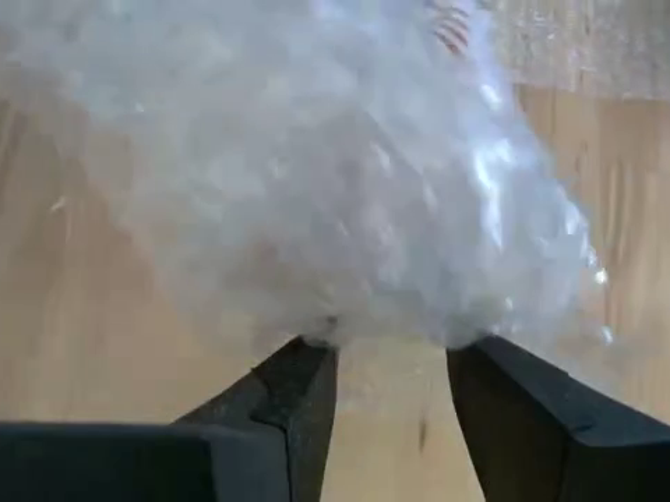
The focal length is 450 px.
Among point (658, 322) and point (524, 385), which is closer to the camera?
point (524, 385)

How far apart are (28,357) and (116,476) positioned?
0.562 ft

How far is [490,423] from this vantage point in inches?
3.04

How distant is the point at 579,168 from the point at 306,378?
200 mm

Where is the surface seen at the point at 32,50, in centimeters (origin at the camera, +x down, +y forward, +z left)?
(-8.8, 19.9, 13.3)

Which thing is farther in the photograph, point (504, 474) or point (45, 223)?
point (45, 223)

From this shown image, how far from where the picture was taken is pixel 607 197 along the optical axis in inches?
8.47

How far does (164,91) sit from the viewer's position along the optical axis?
0.653 ft

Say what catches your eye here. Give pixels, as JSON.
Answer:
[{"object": "bubble wrap", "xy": [304, 181]}]

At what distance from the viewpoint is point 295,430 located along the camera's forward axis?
0.062 meters

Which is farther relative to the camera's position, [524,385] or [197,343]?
[197,343]

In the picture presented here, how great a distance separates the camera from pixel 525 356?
0.078 metres

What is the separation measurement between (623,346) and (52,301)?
244mm

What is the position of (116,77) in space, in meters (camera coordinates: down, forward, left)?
(-0.076, 0.199, 0.096)

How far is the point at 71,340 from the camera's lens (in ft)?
0.578

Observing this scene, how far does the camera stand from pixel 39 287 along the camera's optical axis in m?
0.179

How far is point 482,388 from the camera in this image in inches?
3.15

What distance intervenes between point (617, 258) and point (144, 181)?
0.217 metres
